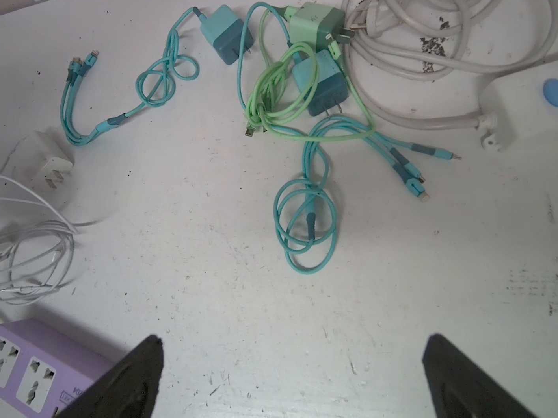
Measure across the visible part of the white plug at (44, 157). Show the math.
Physical span: about 6.5 cm
Edge pixels: (24, 183), (56, 143)
Span in pixels = sqrt((56 - 24)^2 + (183 - 143)^2) = 51 px
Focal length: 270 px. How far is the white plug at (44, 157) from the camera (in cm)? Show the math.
Depth = focal length * physical span / span in pixels = 270 * 6.5 / 51 = 34.4 cm
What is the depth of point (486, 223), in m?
0.214
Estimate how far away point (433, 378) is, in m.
0.090
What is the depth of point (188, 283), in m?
0.259
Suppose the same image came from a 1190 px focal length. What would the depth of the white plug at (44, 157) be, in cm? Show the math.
Depth = focal length * physical span / span in pixels = 1190 * 6.5 / 51 = 151.7 cm
